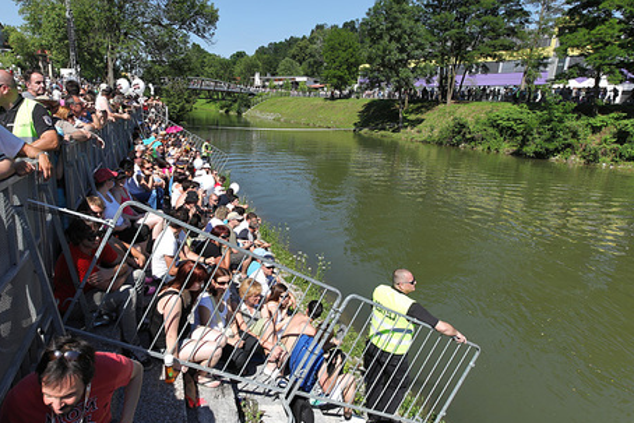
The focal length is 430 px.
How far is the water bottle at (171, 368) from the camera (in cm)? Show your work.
Edges: (171, 354), (171, 383)
True size ≈ 26.4 cm
Apparent size = 383 - 354 = 29 px
Distance from the camera = focal length × true size / apparent size = 430 × 26.4 / 29 = 391.4 cm
